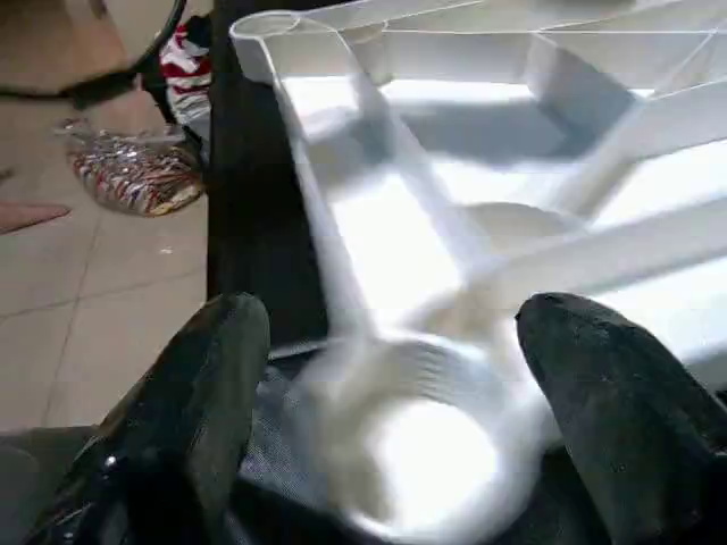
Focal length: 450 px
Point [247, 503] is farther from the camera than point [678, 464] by 0.075m.
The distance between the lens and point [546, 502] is 0.125m.
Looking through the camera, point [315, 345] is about 0.167m away.
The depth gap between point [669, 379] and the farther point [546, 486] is 0.063m.
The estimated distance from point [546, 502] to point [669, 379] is 0.078m.
